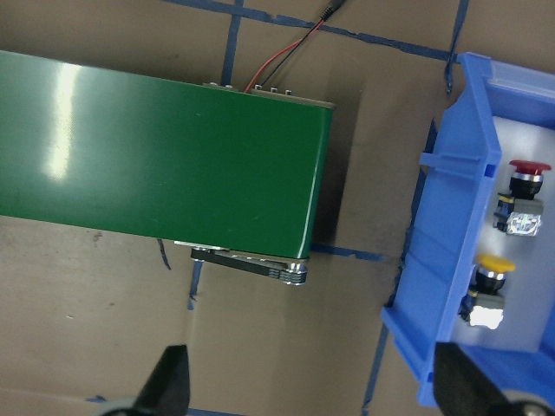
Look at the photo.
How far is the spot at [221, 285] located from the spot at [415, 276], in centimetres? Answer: About 22.1 centimetres, straight-line.
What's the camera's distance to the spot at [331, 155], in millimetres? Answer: Roughly 454 millimetres from the viewpoint.
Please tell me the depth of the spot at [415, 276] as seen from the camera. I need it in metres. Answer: Approximately 0.436 metres.
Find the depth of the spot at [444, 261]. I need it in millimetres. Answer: About 378 millimetres.
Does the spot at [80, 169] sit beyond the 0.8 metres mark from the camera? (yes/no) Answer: No
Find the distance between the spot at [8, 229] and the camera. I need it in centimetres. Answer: 45.6 centimetres or so.
